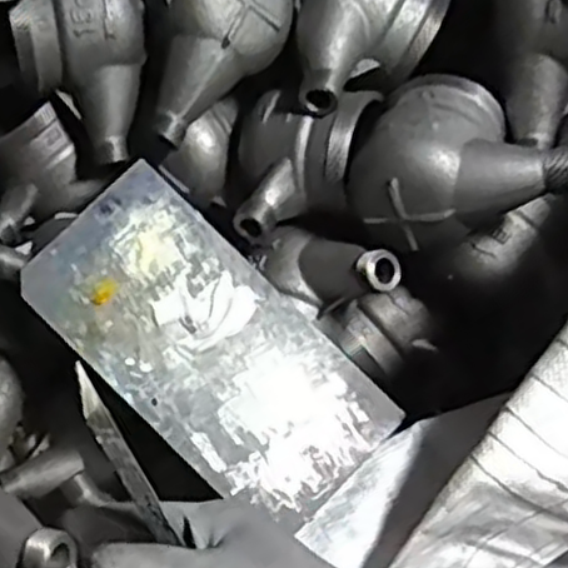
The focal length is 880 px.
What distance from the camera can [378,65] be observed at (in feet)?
1.920

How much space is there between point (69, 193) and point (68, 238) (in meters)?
0.061

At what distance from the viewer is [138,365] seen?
1.790 feet

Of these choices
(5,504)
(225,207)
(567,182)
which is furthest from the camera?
(225,207)

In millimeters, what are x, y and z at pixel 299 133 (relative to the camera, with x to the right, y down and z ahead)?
(7, -91, 568)

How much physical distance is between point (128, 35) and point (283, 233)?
0.519ft

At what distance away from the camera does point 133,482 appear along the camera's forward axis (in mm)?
371

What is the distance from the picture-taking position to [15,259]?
0.559 meters

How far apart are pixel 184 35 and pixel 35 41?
0.297 ft

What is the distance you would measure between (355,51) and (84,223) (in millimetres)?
198

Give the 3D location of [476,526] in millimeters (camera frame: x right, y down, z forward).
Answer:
(109, 140, 508)

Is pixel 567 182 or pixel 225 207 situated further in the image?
pixel 225 207

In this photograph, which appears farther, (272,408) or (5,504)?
(272,408)

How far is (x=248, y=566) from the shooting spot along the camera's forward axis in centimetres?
34.8

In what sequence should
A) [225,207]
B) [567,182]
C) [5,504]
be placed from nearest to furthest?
[5,504], [567,182], [225,207]

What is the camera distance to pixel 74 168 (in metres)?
0.603

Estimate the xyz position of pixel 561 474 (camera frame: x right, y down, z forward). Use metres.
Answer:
(0.146, 0.103, 0.482)

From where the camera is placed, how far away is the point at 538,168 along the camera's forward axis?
1.699 ft

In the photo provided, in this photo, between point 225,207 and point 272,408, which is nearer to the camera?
point 272,408

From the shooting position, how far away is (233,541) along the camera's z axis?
0.362m

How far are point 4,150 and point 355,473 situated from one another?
1.048 ft

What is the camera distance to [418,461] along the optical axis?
55.6 centimetres

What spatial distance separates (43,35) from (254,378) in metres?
0.246
